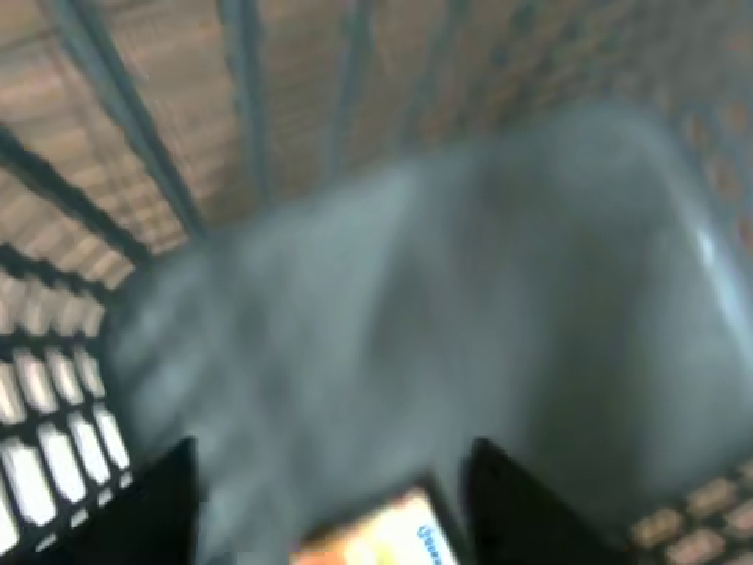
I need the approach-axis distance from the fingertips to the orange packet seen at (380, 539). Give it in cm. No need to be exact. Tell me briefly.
10cm or so.
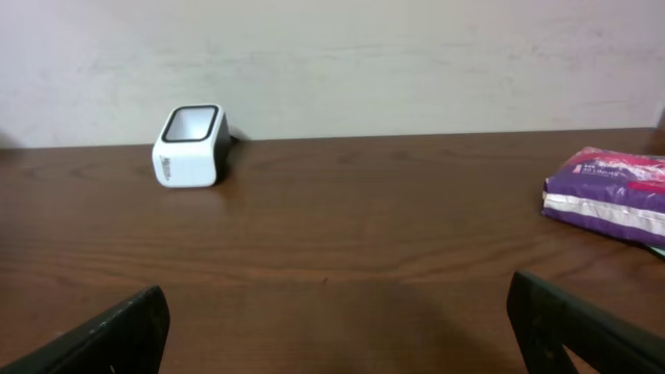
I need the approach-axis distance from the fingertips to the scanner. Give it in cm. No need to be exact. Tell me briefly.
36cm or so.
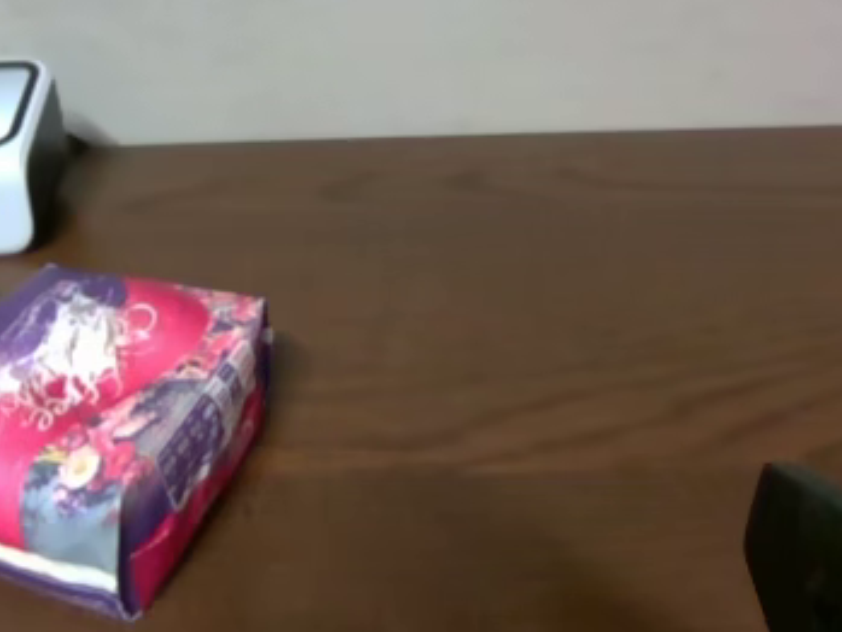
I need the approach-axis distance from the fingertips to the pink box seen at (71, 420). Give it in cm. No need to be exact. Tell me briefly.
15cm or so.
